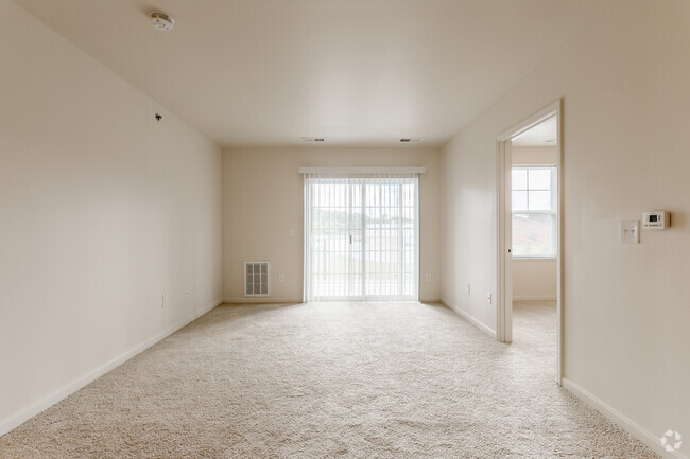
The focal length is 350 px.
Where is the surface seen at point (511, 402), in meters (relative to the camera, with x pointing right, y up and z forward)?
(1.11, -1.15, 2.31)

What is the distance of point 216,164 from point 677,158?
5153 millimetres

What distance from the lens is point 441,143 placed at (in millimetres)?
5402

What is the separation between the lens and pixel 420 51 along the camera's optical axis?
262 centimetres

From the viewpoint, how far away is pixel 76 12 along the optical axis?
212 cm

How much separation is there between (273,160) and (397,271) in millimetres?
2693

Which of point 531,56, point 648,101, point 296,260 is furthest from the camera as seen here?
point 296,260

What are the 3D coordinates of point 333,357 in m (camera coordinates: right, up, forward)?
(-0.10, -1.16, 3.14)

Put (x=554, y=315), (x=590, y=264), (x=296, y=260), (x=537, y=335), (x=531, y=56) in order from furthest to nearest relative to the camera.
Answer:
(x=296, y=260), (x=554, y=315), (x=537, y=335), (x=531, y=56), (x=590, y=264)

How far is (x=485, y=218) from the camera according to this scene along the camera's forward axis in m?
3.93

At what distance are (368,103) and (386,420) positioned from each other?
116 inches

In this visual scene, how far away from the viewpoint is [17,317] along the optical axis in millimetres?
2051

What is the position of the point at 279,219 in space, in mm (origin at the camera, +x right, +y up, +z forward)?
(-1047, 153, 5547)

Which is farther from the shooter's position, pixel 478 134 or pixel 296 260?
pixel 296 260

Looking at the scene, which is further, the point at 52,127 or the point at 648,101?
the point at 52,127

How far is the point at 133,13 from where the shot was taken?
2146mm

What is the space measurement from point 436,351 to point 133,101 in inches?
146

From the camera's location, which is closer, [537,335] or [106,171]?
[106,171]

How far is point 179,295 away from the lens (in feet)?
13.6

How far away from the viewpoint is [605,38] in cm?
211

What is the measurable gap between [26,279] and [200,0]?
199cm

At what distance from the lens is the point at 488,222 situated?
12.6 ft

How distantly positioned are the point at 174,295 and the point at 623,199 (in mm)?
4203
